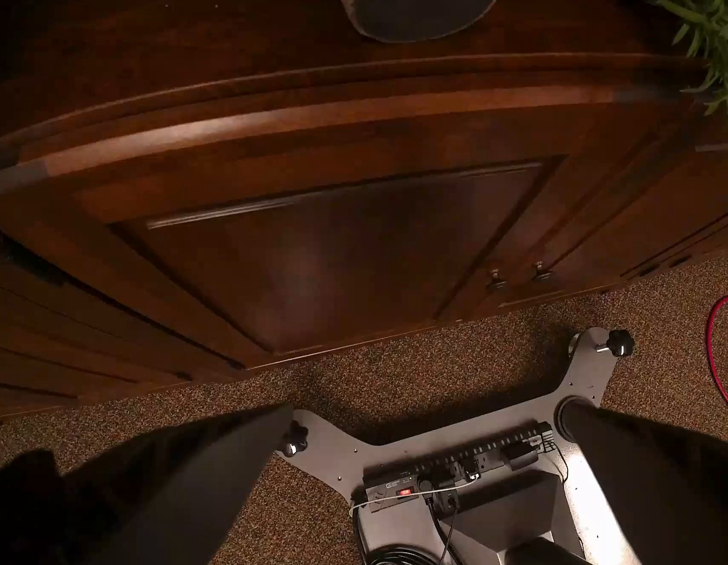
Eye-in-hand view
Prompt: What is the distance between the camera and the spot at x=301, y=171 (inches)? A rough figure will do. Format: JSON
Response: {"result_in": 9}

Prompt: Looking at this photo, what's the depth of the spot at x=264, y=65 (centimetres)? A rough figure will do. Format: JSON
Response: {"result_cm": 19}

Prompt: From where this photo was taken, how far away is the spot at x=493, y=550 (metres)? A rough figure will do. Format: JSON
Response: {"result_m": 0.61}

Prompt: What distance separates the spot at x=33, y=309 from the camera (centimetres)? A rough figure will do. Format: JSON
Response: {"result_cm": 31}

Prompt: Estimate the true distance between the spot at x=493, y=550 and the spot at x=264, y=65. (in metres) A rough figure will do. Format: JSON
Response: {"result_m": 0.73}

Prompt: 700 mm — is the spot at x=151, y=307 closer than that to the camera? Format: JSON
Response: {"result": true}

